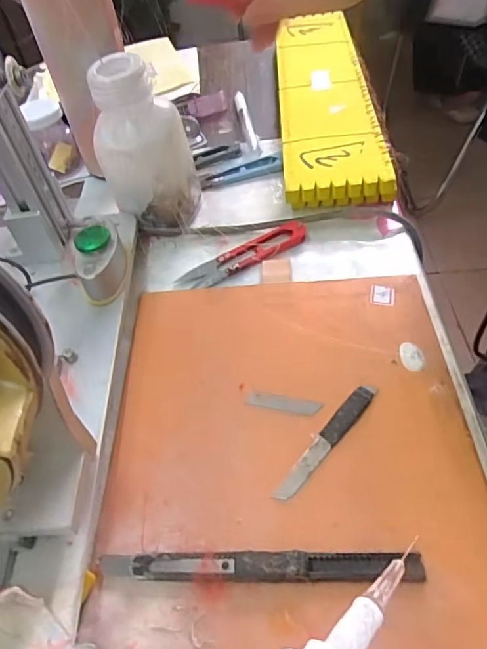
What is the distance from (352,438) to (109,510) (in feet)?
0.42

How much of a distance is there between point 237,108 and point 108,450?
36.8 cm

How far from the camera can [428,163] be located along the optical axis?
1.62 metres

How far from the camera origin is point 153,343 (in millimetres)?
310

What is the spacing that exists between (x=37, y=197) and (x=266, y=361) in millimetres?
186

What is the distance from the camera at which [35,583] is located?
205 millimetres

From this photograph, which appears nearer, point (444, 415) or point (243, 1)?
point (444, 415)

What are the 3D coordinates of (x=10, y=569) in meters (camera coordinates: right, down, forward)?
(-0.102, 0.108, 0.209)

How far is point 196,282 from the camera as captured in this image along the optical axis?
1.109 feet

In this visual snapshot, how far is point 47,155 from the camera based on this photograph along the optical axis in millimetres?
431

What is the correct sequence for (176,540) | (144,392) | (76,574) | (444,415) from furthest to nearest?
(144,392) → (444,415) → (176,540) → (76,574)

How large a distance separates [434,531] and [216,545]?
0.323 feet

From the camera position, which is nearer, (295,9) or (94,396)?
(94,396)

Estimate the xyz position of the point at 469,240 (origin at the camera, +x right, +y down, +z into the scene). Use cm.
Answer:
(58.1, -21.8, 126.2)

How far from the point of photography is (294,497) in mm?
239

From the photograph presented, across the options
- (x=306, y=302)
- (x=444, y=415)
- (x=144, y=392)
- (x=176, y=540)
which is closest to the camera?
(x=176, y=540)

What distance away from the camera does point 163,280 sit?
343mm

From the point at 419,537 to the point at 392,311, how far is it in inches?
5.26

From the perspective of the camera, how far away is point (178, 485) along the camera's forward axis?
24.9cm

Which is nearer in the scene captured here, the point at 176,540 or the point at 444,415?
the point at 176,540

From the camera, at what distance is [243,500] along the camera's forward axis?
24.1 centimetres

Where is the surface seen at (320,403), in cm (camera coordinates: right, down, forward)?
(4.2, 4.3, 26.9)

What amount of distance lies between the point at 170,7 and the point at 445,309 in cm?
141.2
